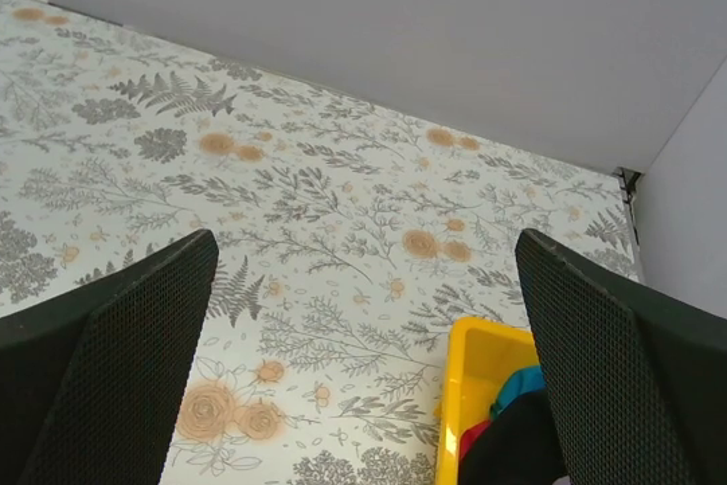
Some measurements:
As a diptych made by cutting this image in two, which panel omits the part of the yellow tray @ <487, 351>, left or right?
[A] left
[B] right
[A]

Would turning the camera left swing it away from or toward the cloth @ <526, 380>?
[A] away from
[B] toward
[A]

If I push the cloth @ <526, 380> from its left side, will it move toward the centre or away from the centre of the photo?
[A] away from the centre
[B] toward the centre
[A]

Does the yellow tray @ <487, 351> come before or after the image centre in a left-to-right scan?
[A] after
[B] before
[A]

